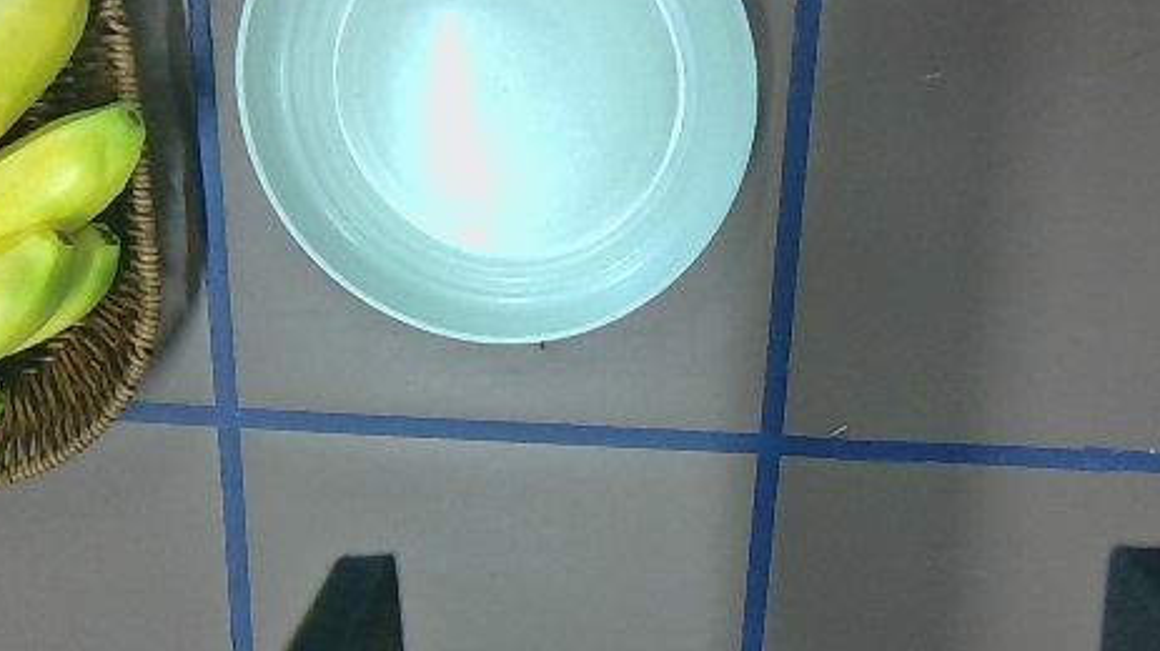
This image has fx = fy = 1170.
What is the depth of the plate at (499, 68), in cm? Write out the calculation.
Actual size ≈ 19.5 cm
Opposite edges: (239, 81), (755, 81)
Apparent size = 755 − 239 = 516 px
Depth = focal length × actual size ÷ apparent size = 1170 × 19.5 ÷ 516 = 44.2 cm
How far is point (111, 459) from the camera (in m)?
0.520
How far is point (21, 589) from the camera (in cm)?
54.2
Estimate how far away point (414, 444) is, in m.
0.515
